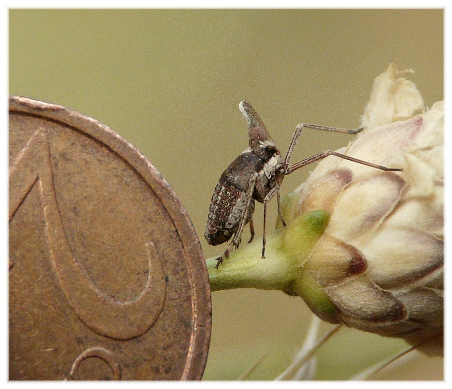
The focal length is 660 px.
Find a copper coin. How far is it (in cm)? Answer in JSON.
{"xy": [99, 256], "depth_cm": 3.1}
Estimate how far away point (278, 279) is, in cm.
3.1
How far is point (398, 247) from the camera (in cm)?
2.9
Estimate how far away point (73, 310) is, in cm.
3.0
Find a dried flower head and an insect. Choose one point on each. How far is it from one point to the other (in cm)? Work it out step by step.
Dried flower head: pixel (363, 225), depth ≈ 3.0 cm
Insect: pixel (256, 181), depth ≈ 3.3 cm
Difference across the image ≈ 0.5 cm
Depth difference = 3.3 − 3.0 = 0.3 cm
Distance = √(difference across the image² + depth difference²) = √(0.5² + 0.3²) = 0.6 cm
